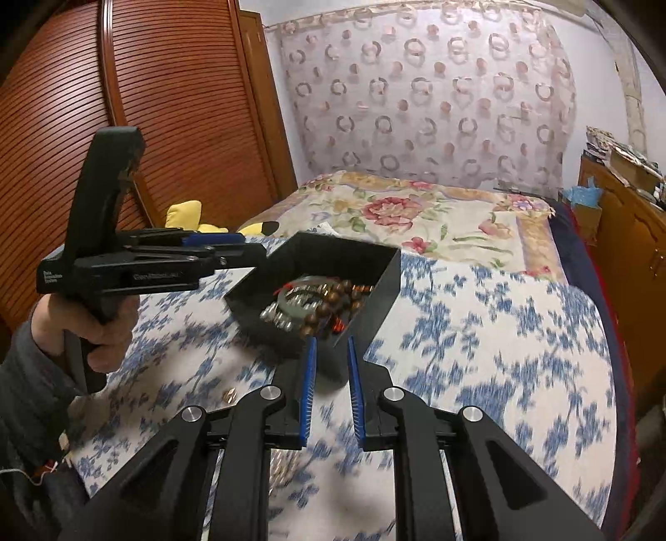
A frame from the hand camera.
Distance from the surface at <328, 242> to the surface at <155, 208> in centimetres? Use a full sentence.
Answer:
A straight line from the surface at <155, 208> to the surface at <328, 242> would be 82.0 cm long.
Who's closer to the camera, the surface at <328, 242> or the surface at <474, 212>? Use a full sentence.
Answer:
In the comparison between the surface at <328, 242> and the surface at <474, 212>, the closer to the camera is the surface at <328, 242>.
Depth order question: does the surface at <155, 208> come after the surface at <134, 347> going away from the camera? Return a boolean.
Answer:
true
